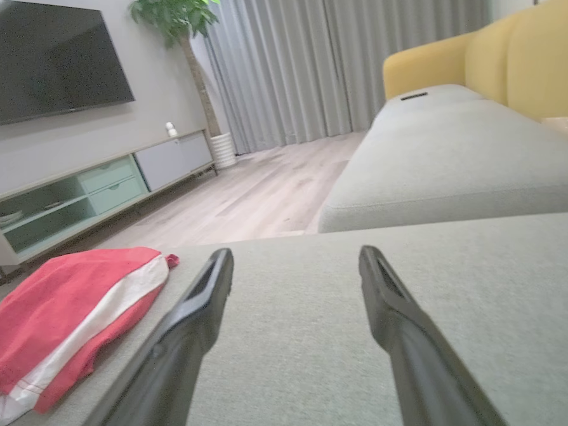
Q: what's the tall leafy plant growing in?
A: a white pot
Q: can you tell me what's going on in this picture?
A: a gripper is held over a grey fabric surface with a red and white cloth on it, in a living room with a sofa, a tv, a plant and grey curtains.
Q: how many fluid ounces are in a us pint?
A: there are 16 us fluid ounces in a us pint.
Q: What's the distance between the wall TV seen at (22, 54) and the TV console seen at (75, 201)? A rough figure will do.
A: 990 millimetres.
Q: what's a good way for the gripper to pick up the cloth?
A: pinch a raised fold and lift slowly
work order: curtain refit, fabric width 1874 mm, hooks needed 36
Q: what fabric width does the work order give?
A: the work order gives a fabric width of 1874 mm.
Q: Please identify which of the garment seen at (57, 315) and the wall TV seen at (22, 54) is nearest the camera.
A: The garment.
